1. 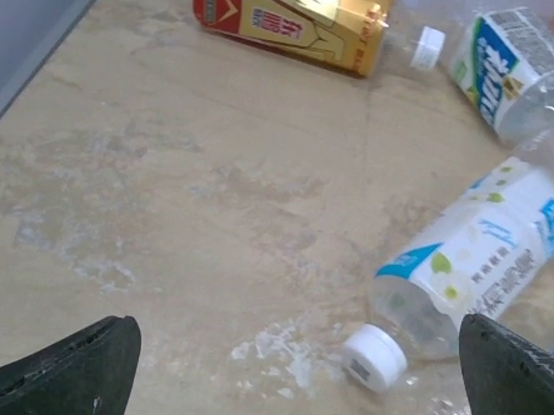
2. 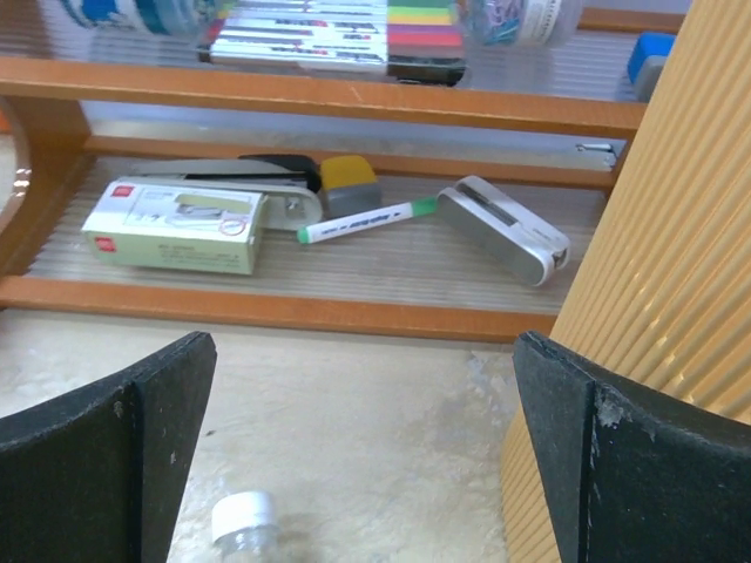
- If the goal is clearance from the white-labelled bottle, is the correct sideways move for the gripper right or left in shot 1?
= left
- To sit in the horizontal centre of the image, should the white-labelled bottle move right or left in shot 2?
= right
